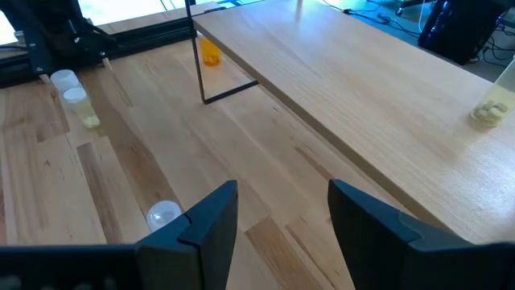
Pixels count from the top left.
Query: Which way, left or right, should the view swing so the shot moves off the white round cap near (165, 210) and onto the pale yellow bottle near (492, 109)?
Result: Right
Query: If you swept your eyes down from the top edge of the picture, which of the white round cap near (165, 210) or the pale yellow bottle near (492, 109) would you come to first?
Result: The pale yellow bottle
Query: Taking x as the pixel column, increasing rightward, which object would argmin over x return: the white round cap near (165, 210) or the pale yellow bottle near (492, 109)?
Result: The white round cap
